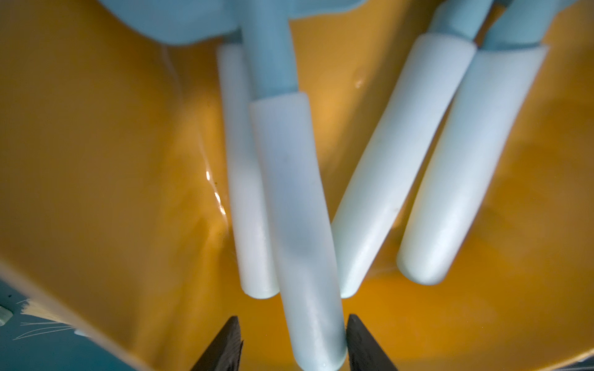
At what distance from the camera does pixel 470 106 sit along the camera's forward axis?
0.075 m

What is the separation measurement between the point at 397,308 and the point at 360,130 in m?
0.105

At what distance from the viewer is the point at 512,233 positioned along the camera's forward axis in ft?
0.297

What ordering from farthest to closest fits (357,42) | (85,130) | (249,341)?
(249,341)
(357,42)
(85,130)

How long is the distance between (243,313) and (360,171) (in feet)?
0.323

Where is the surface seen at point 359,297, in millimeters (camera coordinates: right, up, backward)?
(43, -63, -136)

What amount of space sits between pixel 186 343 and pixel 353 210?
9.4 cm

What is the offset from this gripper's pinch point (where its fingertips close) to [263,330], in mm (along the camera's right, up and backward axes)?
(-18, -23, -25)

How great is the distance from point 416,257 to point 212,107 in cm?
11.4

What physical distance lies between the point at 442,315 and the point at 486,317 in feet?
0.063

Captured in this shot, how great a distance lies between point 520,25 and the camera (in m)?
0.063

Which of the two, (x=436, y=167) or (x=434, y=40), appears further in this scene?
(x=436, y=167)

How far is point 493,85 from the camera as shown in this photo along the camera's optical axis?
0.230 ft

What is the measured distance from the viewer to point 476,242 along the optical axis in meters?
0.104

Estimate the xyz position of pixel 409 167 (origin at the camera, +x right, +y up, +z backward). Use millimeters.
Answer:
(45, 10, -81)

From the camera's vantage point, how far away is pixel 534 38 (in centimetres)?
6.3

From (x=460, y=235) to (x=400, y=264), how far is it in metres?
0.033

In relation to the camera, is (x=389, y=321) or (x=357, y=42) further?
(x=389, y=321)

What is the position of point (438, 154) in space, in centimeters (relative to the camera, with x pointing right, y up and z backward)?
(6.1, 1.6, -8.7)

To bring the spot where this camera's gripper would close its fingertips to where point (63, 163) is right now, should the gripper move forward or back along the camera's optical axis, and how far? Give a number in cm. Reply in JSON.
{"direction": "back", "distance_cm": 4.9}

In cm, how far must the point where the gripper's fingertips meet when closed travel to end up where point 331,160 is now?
6.8

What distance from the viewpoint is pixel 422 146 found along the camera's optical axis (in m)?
0.079

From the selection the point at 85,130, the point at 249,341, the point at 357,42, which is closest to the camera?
the point at 85,130

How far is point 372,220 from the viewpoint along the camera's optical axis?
0.296ft

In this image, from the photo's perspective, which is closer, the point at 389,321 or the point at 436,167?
the point at 436,167

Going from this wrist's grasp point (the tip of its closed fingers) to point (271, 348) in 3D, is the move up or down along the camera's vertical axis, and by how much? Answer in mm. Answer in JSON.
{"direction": "down", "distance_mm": 30}

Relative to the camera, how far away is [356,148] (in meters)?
0.095
